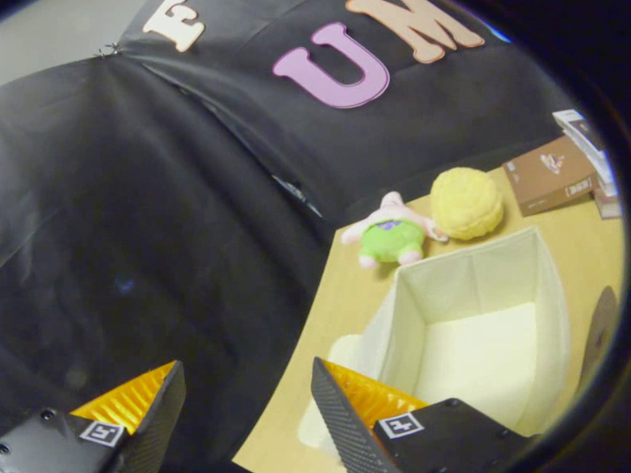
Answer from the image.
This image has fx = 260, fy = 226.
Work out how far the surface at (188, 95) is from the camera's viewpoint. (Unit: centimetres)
81.1 cm.
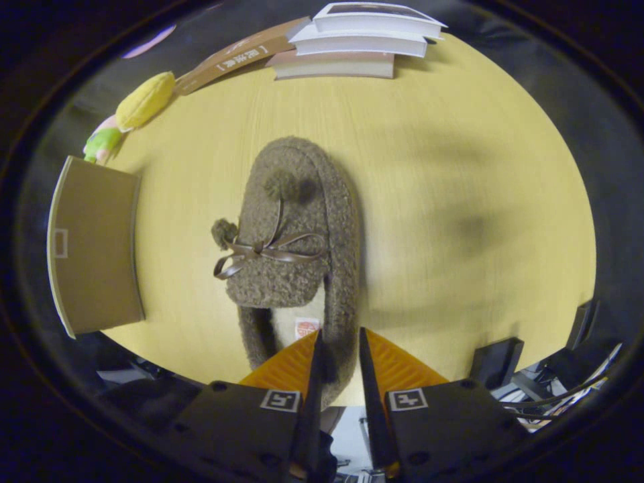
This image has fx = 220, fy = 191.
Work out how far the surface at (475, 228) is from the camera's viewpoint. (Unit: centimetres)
17.7 cm.
